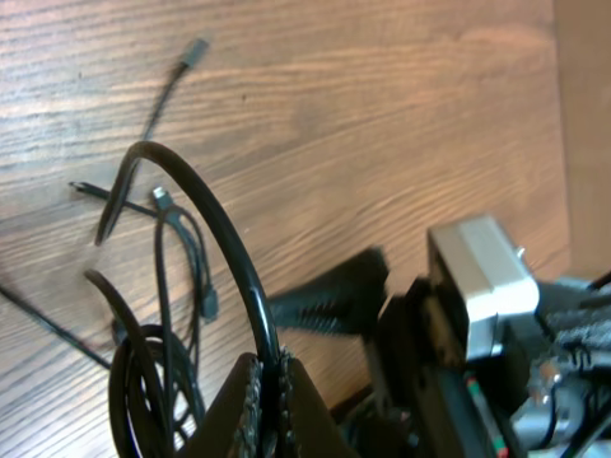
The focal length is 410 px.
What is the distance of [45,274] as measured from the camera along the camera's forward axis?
282 millimetres

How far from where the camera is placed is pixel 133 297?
12.63 inches

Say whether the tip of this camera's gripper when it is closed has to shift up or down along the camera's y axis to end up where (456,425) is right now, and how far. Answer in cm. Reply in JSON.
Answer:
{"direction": "down", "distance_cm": 4.4}

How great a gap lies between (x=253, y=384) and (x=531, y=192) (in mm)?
720

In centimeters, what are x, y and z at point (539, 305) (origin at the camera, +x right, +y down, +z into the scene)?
(7.7, 2.5, 14.2)

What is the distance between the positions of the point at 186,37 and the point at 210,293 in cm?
21.6

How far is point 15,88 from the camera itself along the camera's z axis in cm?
26.4

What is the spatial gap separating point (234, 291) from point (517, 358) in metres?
0.270

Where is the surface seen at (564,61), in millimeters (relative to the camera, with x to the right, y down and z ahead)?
(418, -272, 697)

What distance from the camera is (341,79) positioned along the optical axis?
1.424 feet

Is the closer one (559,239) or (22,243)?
(22,243)

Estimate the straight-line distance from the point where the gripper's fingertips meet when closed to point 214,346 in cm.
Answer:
29.2

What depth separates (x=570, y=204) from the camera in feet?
2.509

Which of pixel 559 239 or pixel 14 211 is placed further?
pixel 559 239

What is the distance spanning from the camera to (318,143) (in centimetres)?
42.1

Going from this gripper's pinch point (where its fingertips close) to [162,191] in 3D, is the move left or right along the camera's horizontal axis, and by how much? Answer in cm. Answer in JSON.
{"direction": "left", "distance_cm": 10.9}

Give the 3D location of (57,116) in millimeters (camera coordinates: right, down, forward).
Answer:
(-176, -80, 280)

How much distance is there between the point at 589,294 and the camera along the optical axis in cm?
14.8

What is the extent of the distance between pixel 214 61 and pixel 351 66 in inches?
6.27

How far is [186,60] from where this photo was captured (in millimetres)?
334

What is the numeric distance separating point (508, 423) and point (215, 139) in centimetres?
28.9

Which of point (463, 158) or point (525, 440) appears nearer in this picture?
point (525, 440)

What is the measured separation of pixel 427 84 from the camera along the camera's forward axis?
0.515m

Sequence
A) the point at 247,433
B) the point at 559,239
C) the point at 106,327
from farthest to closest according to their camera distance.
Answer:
the point at 559,239 → the point at 106,327 → the point at 247,433

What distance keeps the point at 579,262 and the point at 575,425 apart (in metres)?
0.699

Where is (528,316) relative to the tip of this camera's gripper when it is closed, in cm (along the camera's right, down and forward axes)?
(8.1, -0.5, 4.5)

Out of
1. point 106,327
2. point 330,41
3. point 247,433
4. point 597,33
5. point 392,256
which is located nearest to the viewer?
point 247,433
